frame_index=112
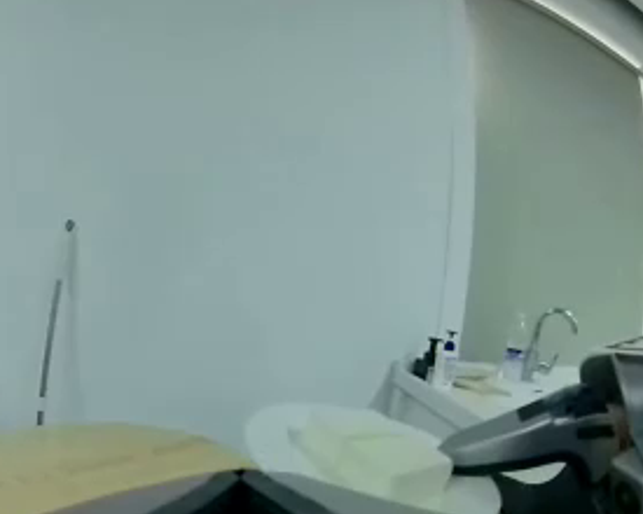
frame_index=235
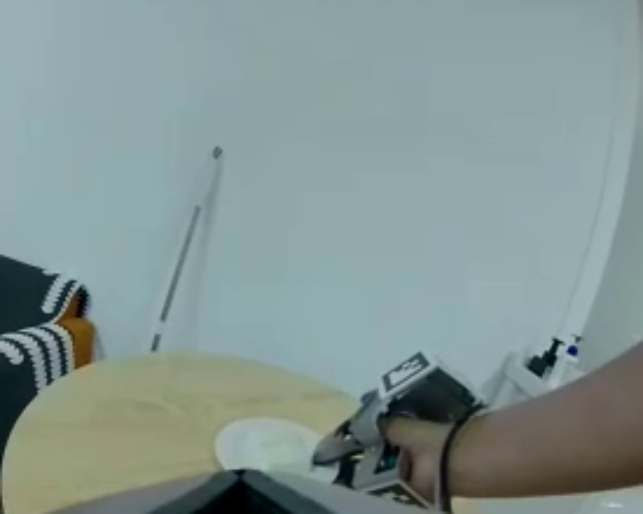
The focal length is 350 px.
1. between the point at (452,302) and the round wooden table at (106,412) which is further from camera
the point at (452,302)
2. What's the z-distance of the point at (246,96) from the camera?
~92.4 centimeters
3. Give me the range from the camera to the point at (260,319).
~97.9 centimeters
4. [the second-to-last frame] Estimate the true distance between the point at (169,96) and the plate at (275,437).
~100.9 centimeters
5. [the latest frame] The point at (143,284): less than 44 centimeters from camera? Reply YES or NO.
NO
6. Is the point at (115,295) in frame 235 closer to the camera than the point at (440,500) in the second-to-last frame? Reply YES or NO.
NO
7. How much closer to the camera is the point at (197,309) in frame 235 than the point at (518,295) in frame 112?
26.6 centimeters
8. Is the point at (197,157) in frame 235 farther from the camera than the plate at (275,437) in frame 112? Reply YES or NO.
YES
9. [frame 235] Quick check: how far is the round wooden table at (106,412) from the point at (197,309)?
~62.5 centimeters
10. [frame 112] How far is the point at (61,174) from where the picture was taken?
~82.5 centimeters
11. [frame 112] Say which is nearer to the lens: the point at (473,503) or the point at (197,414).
the point at (473,503)
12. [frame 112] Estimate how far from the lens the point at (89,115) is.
~85.4 centimeters
